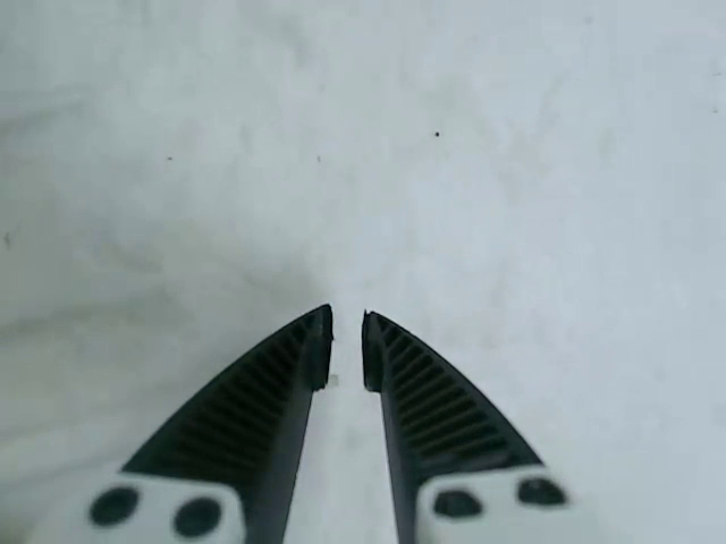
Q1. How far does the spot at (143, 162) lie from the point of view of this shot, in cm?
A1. 14.9 cm

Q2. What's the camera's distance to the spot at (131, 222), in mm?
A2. 150 mm

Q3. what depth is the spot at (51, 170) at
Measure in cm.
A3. 14.3 cm

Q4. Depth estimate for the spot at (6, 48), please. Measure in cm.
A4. 13.6 cm

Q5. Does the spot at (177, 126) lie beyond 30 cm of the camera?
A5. no

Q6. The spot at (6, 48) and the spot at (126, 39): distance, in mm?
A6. 31 mm

